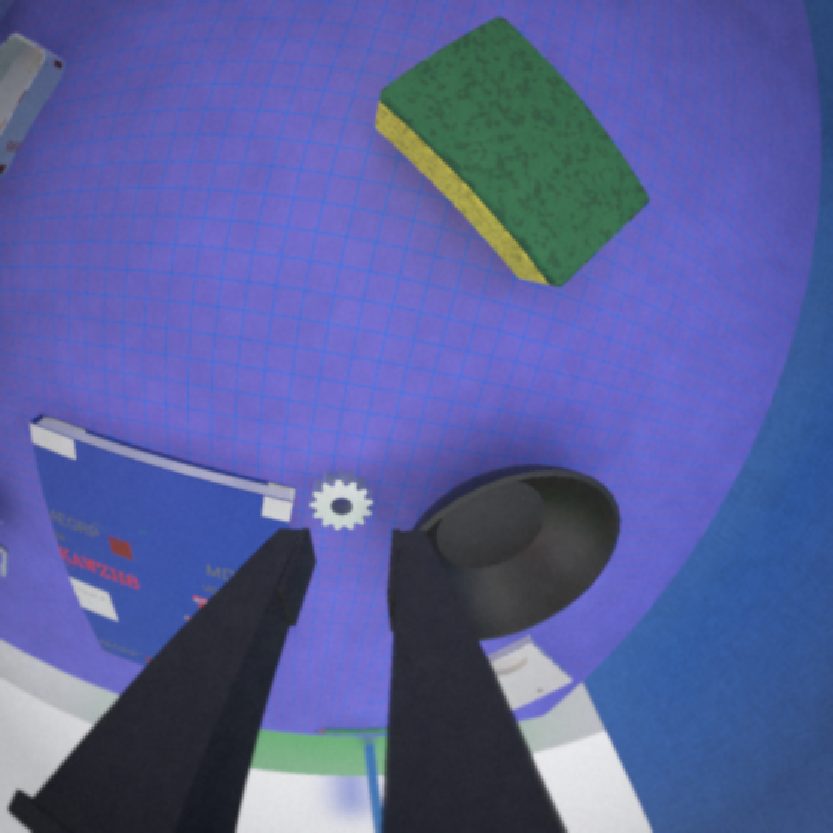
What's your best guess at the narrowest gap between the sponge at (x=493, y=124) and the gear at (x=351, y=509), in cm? 11
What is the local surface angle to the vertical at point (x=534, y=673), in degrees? 90
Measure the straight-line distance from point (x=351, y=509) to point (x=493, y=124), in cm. 16
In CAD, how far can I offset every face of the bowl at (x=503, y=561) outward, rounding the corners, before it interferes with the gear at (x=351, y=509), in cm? 2
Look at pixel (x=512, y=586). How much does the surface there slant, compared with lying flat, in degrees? 49
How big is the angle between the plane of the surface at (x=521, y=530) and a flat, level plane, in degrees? 0
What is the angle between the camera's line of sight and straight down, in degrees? 26
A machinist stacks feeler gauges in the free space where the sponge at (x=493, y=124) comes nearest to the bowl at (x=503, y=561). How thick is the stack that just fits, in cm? 7
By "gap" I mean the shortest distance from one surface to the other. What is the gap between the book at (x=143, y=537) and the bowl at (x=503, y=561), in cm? 5
